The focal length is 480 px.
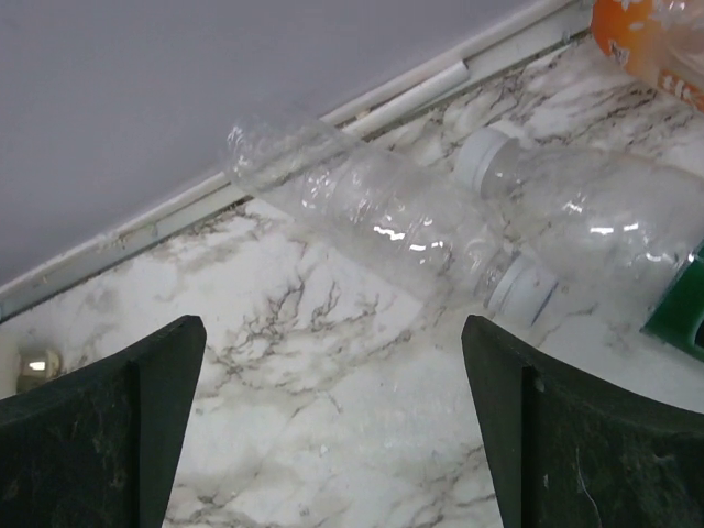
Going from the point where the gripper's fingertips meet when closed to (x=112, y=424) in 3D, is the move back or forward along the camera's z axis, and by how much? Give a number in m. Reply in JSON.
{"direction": "back", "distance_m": 0.059}

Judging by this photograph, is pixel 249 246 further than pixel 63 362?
No

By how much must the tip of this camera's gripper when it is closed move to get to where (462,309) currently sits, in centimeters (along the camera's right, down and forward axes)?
(7.0, 0.7, 12.3)

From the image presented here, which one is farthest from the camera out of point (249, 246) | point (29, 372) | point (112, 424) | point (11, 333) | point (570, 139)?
point (11, 333)

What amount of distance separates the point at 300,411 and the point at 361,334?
0.066m

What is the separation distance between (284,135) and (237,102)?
4.6 cm

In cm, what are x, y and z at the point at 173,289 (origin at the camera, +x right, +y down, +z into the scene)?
(-14.2, 2.1, 37.7)

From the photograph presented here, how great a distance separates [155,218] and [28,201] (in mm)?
90

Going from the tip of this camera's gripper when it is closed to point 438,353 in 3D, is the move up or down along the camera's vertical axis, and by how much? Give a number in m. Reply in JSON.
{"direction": "down", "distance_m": 0.032}

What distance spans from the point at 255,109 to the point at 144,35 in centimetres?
8.6

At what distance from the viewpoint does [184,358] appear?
5.09 inches

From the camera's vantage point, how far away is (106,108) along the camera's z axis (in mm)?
280

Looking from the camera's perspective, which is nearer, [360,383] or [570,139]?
[570,139]

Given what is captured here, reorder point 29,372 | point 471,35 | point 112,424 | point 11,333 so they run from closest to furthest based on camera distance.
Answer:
point 112,424 < point 471,35 < point 29,372 < point 11,333

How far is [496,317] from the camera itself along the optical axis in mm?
261

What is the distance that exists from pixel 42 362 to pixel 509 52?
444 mm

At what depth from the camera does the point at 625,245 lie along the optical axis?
0.202 m

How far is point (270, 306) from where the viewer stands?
0.333 m

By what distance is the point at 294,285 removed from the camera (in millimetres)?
326

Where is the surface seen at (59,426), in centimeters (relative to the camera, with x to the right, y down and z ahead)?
(-4.6, 2.5, 7.4)

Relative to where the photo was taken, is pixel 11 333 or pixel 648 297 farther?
pixel 11 333

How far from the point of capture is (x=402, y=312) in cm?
28.8

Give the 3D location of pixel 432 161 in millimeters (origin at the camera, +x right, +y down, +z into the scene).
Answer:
(50, -63, 292)

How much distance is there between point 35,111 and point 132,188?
4.01 inches

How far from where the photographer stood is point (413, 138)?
0.991ft

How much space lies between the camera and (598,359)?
0.237m

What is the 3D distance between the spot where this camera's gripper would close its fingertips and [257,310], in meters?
0.197
